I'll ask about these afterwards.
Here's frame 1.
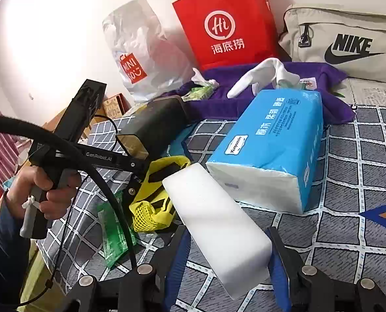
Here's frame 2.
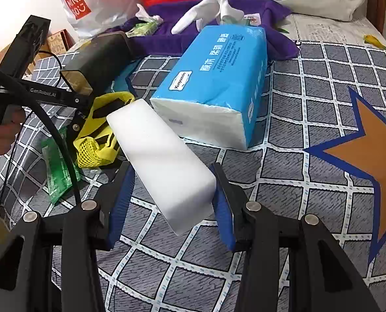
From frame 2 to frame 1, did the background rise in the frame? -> no
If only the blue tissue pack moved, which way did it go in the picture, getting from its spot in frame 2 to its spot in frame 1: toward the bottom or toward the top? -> toward the bottom
